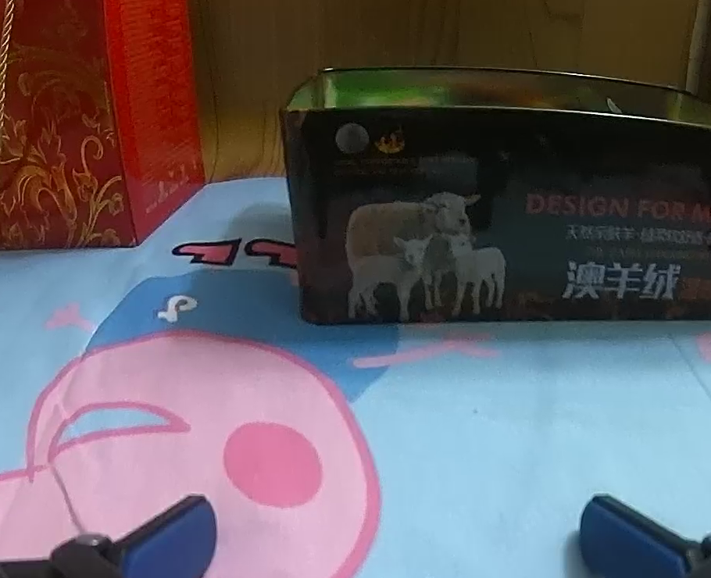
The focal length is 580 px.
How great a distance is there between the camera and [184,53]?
1.078 ft

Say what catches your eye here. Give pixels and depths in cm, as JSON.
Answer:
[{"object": "dark open-topped box", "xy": [529, 206], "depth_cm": 19.5}, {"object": "red snack gift box", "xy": [41, 81], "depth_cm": 25.9}]

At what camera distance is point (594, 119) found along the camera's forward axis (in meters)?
0.179

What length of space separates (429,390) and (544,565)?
73 millimetres

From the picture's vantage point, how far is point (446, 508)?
14.5 centimetres

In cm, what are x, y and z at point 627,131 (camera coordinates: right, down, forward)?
(9.1, -5.6, 18.0)

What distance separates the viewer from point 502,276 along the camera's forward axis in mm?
208

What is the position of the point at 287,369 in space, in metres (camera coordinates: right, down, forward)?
(-0.024, 0.027, 0.199)

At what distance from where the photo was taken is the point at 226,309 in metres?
0.234

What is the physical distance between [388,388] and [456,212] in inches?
2.53

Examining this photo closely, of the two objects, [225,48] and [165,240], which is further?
[225,48]

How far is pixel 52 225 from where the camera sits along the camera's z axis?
11.88 inches

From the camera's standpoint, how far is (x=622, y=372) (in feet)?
0.618

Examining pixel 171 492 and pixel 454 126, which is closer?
pixel 171 492

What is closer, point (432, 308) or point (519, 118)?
point (519, 118)

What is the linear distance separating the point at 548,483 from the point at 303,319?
0.371 ft

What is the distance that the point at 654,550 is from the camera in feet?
0.313

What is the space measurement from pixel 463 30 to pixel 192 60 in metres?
0.183
